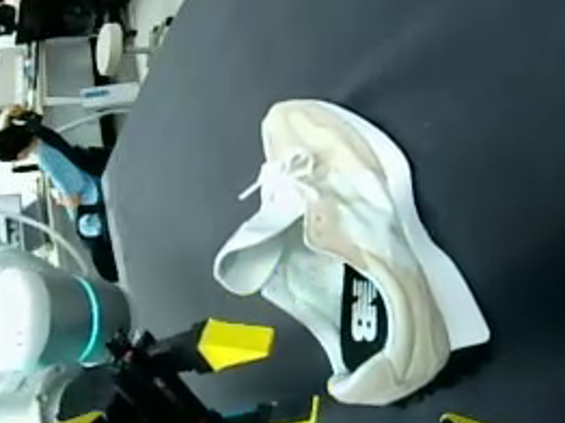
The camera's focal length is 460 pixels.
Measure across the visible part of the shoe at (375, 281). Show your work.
True size ≈ 19.9 cm
Opposite edges: (262, 168), (447, 353)
Size in pixels = √((447 − 262)² + (353 − 168)²) = 262 px
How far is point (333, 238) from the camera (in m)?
0.308
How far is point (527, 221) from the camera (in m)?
0.279
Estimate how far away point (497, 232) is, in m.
0.301
